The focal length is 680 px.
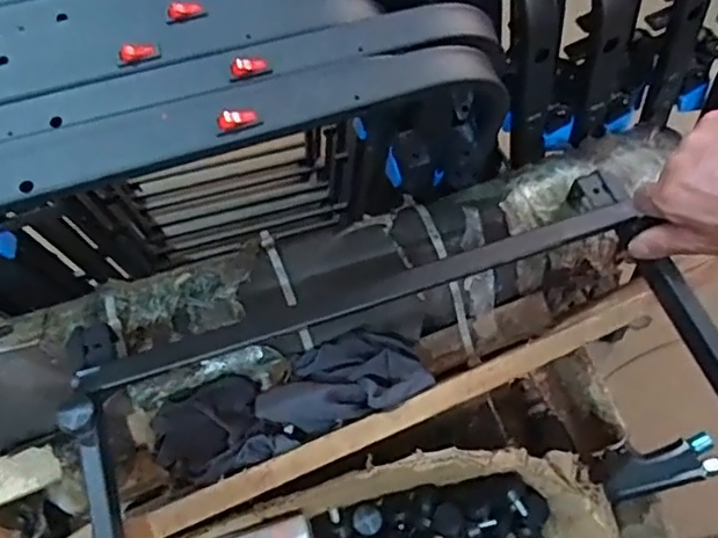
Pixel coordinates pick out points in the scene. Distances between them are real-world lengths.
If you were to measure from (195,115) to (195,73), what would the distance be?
42 mm

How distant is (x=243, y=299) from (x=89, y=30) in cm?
24.1

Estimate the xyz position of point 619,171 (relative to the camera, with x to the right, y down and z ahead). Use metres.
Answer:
(0.249, -0.094, 0.650)

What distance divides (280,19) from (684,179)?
12.38 inches

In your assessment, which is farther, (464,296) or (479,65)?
(464,296)

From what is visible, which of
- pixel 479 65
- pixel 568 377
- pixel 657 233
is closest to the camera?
pixel 479 65

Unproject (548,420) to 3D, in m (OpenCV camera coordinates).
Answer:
(0.211, 0.169, 0.758)

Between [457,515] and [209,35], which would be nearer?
[209,35]

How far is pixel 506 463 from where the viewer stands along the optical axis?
0.571 m

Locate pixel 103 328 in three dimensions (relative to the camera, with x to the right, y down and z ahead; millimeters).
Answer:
(-208, 49, 547)

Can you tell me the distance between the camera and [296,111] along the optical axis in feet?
1.416

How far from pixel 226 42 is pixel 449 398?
32.7 cm

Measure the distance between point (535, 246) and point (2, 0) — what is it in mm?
458

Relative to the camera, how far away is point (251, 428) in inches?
21.83

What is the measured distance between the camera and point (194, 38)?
0.482 m

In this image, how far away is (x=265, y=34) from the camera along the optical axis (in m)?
0.481

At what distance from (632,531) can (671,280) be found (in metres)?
0.318

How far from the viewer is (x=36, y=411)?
0.549m

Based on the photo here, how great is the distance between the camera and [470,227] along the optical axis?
612mm

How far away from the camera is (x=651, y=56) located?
2.335 feet

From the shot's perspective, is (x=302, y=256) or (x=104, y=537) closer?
(x=104, y=537)

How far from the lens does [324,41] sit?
1.563 feet

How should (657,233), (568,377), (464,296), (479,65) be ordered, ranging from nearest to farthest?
(479,65)
(657,233)
(464,296)
(568,377)
